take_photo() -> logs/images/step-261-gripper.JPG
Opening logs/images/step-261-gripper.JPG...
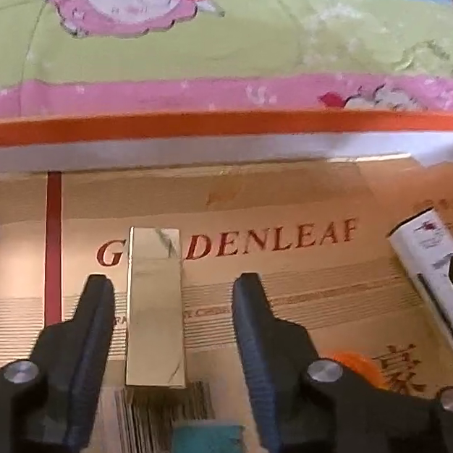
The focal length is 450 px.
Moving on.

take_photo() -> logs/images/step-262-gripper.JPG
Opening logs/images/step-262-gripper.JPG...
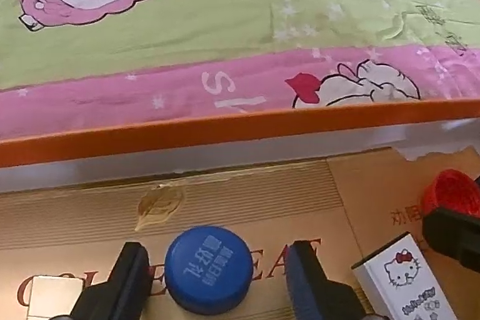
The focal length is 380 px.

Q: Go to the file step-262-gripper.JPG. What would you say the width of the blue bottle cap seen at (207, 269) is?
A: 2.9 cm
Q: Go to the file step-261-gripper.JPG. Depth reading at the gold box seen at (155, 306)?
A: 13.5 cm
